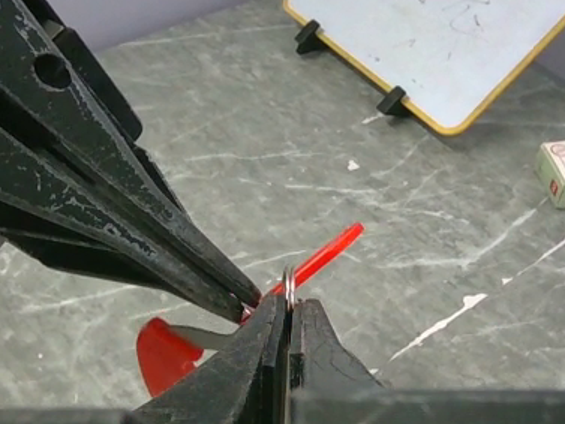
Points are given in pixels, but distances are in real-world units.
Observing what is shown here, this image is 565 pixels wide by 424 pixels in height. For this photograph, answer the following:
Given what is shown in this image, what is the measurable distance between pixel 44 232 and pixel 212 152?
411 mm

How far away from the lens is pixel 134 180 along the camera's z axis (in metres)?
0.158

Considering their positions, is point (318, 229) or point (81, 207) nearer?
point (81, 207)

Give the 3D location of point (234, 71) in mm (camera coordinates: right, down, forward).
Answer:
(-53, -158, 677)

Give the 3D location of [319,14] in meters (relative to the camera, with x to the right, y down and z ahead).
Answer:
(0.044, -0.226, 0.683)

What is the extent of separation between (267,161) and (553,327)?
11.63 inches

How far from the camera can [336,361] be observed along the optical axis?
0.096 metres

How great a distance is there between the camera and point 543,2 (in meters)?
0.548

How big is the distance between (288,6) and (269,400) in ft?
2.246

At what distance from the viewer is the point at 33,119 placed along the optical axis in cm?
15.0

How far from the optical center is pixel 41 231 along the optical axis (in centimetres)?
18.0

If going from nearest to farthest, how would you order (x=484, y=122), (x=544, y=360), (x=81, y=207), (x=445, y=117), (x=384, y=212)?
(x=81, y=207) < (x=544, y=360) < (x=384, y=212) < (x=445, y=117) < (x=484, y=122)

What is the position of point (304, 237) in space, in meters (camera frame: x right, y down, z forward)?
(0.020, 0.022, 0.509)

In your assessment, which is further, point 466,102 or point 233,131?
point 233,131

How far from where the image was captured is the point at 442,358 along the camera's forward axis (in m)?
0.426

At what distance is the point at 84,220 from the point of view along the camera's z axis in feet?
0.504

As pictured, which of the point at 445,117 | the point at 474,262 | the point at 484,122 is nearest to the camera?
the point at 474,262

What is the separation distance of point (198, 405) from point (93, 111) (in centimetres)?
10.1

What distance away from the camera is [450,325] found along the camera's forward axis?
444 millimetres

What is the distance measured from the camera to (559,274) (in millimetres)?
472

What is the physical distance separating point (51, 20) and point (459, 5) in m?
0.501

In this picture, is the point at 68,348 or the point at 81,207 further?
the point at 68,348

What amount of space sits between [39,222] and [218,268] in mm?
58
